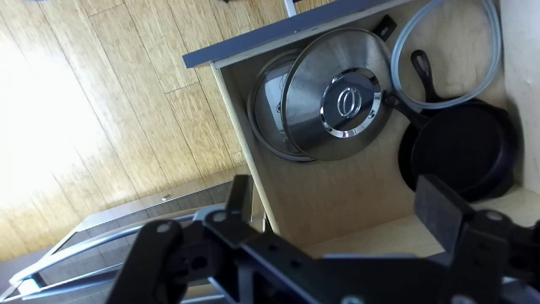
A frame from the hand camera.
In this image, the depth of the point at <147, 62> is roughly 1155 millimeters.
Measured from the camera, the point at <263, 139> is 668 millimeters away.
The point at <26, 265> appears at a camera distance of 1380 millimeters.
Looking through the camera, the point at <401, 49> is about 599 millimeters away.
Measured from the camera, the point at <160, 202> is 1198 millimeters away.
